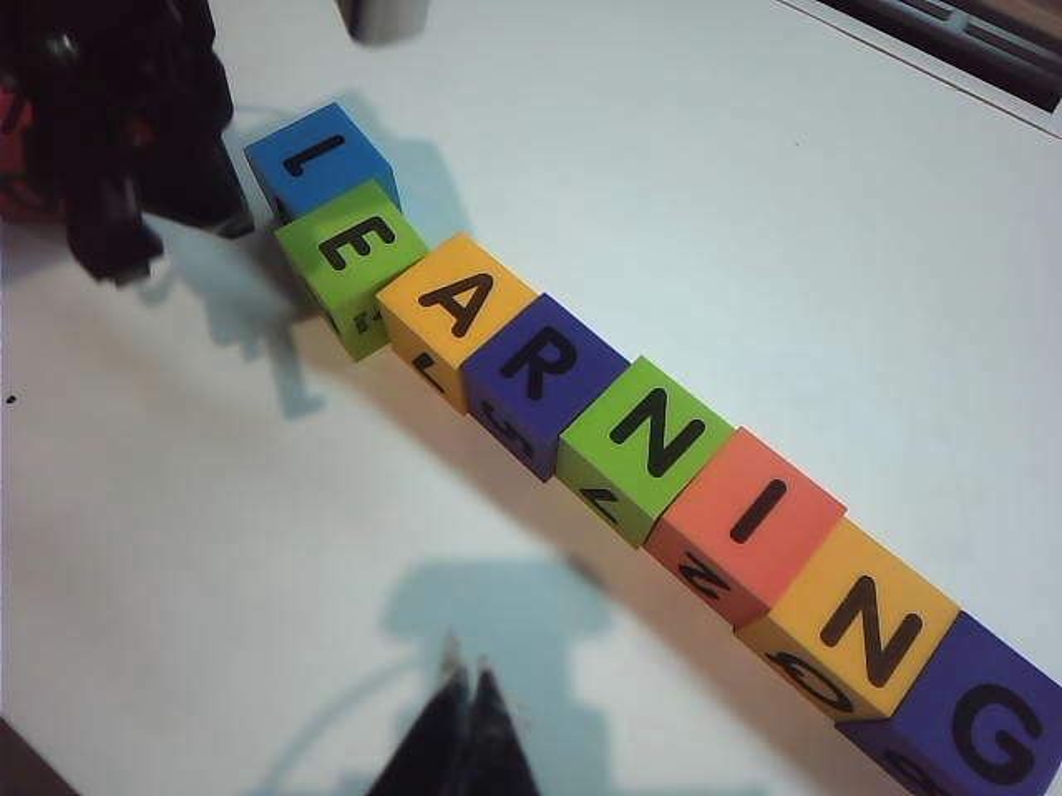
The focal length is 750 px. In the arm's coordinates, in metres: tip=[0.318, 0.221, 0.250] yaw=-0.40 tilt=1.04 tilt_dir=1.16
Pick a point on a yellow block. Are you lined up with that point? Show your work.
Yellow block: at (857, 626)
Spot straight below the gripper: (503, 761)
Gap right in the picture ≈ 0.125 m
Gap up in the picture ≈ 0.045 m
Picture right, in the arm's axes = (cos(yaw), sin(yaw)) = (cos(-0.40), sin(-0.40)) = (0.921, -0.389)
Picture up, in the arm's axes = (-sin(yaw), cos(yaw)) = (0.389, 0.921)
Move = gap right × picture right + gap up × picture up = 0.125 × (0.921, -0.389) + 0.045 × (0.389, 0.921) = (0.133, -0.007) m
New position = tip + move = (0.318, 0.221) + (0.133, -0.007) = (0.451, 0.214) m
Distance to move = √(0.133² + (-0.007)²) = 0.133 m
Lined up (within 0.02 m)? 0.133 ≥ 0.02, so no
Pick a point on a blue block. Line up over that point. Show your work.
Blue block: at (543, 368)
Spot straight below the gripper: (503, 761)
Gap right in the picture ≈ 0.011 m
Gap up in the picture ≈ 0.143 m
Picture right, in the arm's axes = (cos(yaw), sin(yaw)) = (cos(-0.40), sin(-0.40)) = (0.921, -0.389)
Picture up, in the arm's axes = (-sin(yaw), cos(yaw)) = (0.389, 0.921)
Move = gap right × picture right + gap up × picture up = 0.011 × (0.921, -0.389) + 0.143 × (0.389, 0.921) = (0.066, 0.127) m
New position = tip + move = (0.318, 0.221) + (0.066, 0.127) = (0.384, 0.348) m
Distance to move = √(0.066² + 0.127²) = 0.143 m
Lined up to begin with (within 0.02 m)? 0.143 ≥ 0.02, so no
